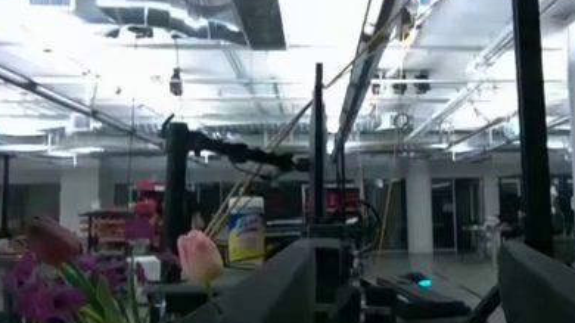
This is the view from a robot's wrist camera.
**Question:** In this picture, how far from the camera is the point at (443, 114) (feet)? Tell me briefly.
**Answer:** 15.0 ft.

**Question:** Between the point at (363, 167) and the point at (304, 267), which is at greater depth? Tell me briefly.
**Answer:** The point at (363, 167) is the farther one.

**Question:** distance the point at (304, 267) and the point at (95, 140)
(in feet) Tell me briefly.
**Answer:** They're about 17.1 ft apart.

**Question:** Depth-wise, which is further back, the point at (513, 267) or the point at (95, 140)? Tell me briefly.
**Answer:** the point at (95, 140)

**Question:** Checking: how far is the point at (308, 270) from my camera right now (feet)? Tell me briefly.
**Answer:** Close to 0.3 ft.

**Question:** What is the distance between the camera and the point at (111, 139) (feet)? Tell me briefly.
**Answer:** It's 16.4 ft away.

